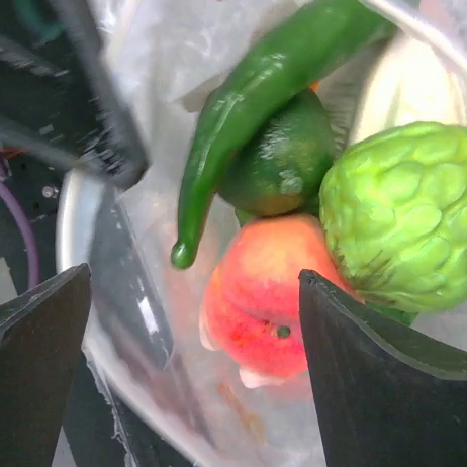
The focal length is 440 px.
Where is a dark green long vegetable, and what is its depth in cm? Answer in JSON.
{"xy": [334, 26], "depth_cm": 17.2}
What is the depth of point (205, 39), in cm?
37.1
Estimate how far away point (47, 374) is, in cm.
11.1
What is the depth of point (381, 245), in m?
0.159
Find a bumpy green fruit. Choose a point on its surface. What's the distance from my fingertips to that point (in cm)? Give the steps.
Where the fingertips would meet: at (192, 277), depth: about 14.9 cm
Bumpy green fruit: at (419, 194), depth: about 15.5 cm
Forward = object depth - fingertip depth = 15.5 - 14.9 = 0.6 cm
Right of the fingertips: about 8.1 cm
Down from the fingertips: about -2.9 cm
Distance = sqrt(forward^2 + right^2 + down^2) = sqrt(0.6^2 + 8.1^2 + (-2.9)^2) = 8.6 cm
